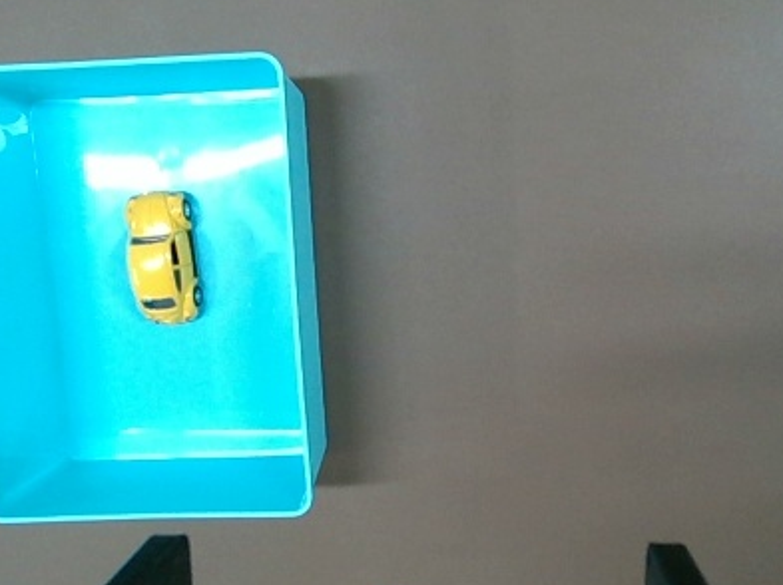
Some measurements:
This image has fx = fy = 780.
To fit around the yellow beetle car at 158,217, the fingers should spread 0.048 m.
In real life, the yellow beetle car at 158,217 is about 0.104 m long.
